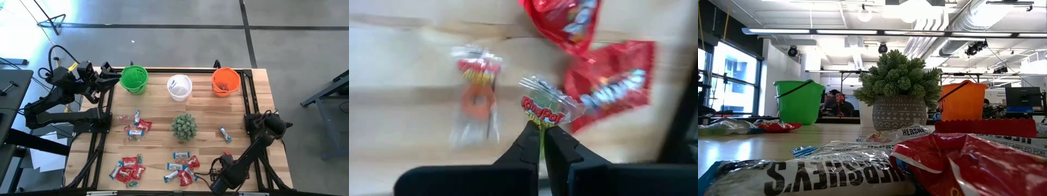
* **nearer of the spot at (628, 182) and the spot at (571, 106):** the spot at (628, 182)
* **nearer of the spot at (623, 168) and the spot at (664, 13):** the spot at (623, 168)
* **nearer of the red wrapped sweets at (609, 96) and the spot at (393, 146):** the spot at (393, 146)
